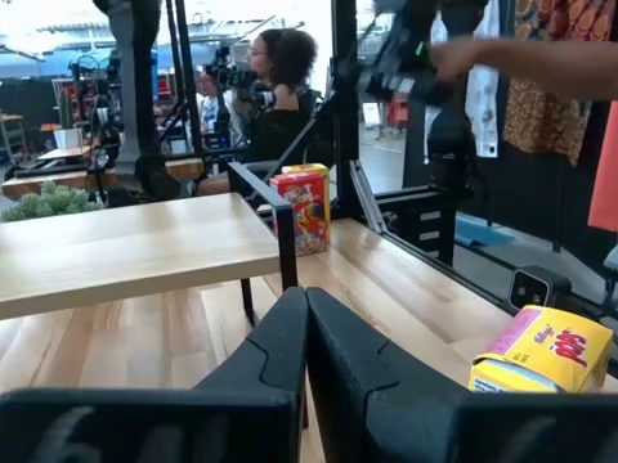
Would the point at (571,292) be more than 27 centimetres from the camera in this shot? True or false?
True
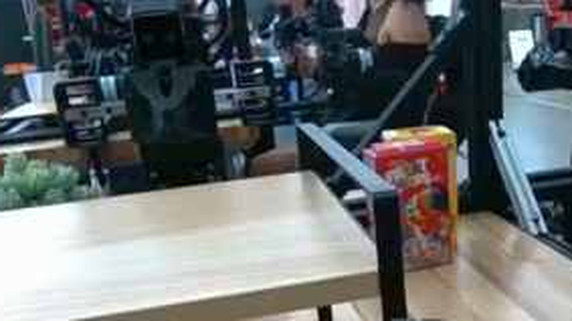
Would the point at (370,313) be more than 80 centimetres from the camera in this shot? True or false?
False
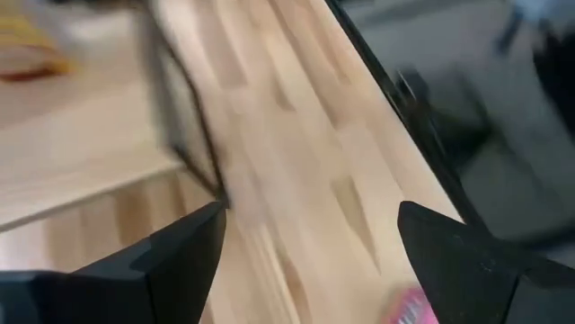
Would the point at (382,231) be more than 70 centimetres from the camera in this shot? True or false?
False
